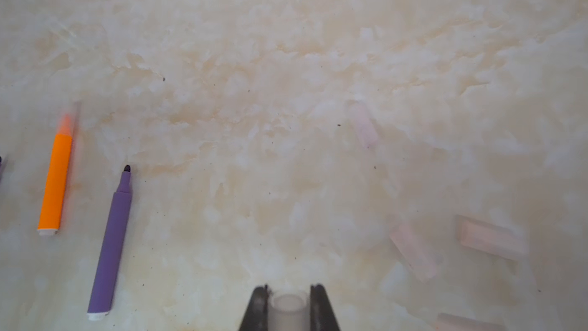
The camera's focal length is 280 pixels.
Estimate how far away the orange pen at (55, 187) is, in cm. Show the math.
Physical size ≈ 12.5 cm
Opposite edges: (47, 235), (69, 113)
Size in pixels = √((69 − 47)² + (235 − 113)²) = 124 px
Distance from the camera = focal length × physical size ÷ size in pixels = 280 × 12.5 ÷ 124 = 28.2 cm
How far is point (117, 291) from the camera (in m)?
0.243
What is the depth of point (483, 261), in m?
0.196
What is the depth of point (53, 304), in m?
0.251
